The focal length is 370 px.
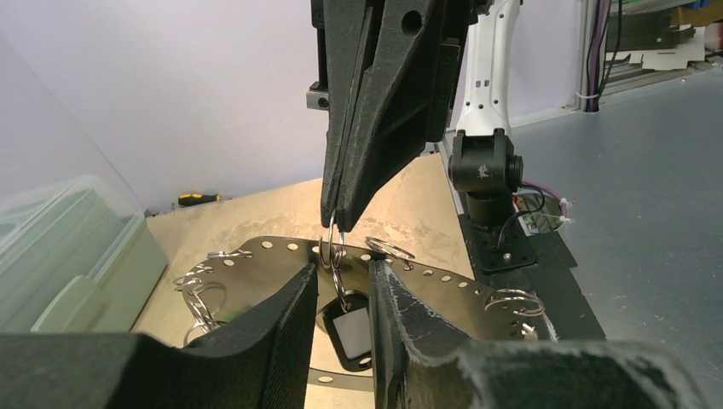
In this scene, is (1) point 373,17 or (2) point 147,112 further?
(2) point 147,112

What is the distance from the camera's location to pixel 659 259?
0.428 metres

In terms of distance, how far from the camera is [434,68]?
0.163m

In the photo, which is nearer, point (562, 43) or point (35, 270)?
point (35, 270)

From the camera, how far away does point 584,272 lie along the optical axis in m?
0.441

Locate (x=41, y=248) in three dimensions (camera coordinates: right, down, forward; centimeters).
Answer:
(-43.9, 5.5, 48.7)

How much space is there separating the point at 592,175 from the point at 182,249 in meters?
0.751

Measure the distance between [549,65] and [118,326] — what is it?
0.869 metres

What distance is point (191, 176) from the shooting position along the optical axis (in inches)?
34.22

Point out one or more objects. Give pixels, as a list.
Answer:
- black tag (349, 336)
- small split ring (335, 243)
- keyring (394, 249)

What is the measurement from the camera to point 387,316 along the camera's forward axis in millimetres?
92

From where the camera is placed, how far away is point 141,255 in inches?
24.74

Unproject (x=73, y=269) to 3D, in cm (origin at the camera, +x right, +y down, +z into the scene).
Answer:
(-42.0, 8.9, 51.7)

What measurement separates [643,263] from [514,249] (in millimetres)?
144

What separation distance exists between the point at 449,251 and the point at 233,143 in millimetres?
541

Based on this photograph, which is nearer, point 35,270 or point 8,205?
point 35,270

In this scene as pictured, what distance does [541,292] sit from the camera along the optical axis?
437mm

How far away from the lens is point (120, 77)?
2.367 ft
